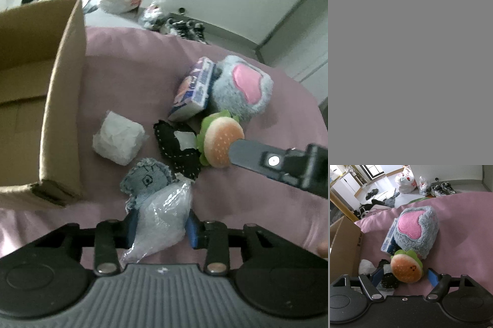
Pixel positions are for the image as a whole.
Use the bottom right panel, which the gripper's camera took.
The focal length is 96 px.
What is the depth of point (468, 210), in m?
0.168
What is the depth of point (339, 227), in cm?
19.6
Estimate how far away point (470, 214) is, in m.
0.163
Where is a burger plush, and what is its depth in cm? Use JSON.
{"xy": [406, 268], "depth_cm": 12.7}
